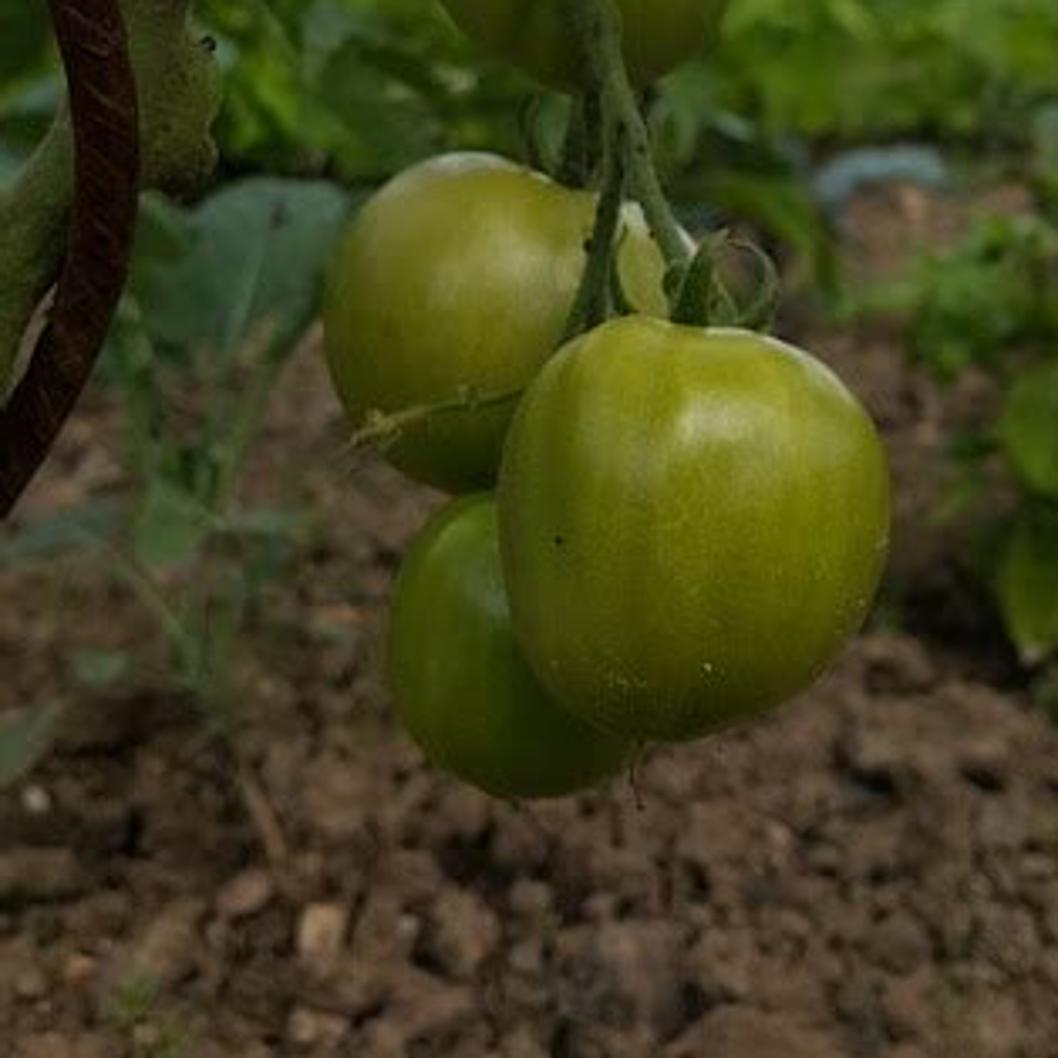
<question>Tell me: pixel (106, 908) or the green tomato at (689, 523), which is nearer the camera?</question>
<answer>The green tomato at (689, 523)</answer>
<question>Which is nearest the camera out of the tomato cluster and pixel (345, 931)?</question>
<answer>The tomato cluster</answer>
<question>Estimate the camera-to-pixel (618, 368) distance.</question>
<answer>18.6 inches</answer>
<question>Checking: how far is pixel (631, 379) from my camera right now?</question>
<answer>18.5 inches</answer>
